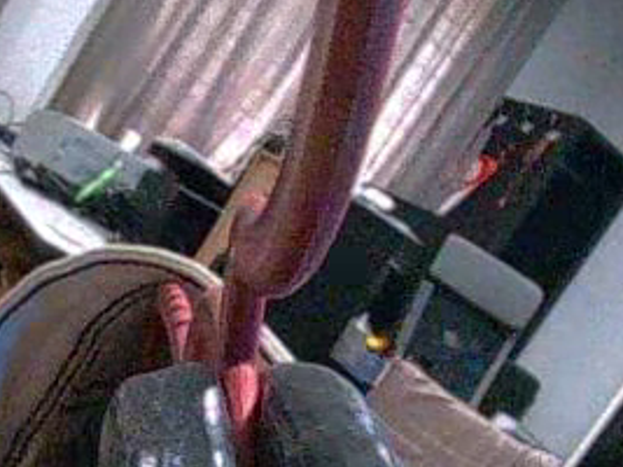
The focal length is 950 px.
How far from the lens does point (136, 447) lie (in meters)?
0.072

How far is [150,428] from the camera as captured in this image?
75 mm

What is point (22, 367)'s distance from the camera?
11.3 cm

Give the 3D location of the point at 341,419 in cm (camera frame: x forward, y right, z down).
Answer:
(8.2, 0.2, 1.6)

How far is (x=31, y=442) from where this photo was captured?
116 millimetres

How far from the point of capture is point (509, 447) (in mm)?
1122

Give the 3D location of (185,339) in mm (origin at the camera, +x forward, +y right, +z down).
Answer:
(99, -13, 11)

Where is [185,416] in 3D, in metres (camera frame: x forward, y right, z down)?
(0.077, -0.010, 0.015)

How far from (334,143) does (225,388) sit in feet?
0.087

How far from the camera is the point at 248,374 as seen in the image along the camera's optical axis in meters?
0.091

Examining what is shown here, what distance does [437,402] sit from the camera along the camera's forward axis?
1138 mm

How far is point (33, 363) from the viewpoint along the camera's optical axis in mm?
114

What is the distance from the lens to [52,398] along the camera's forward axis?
117 mm
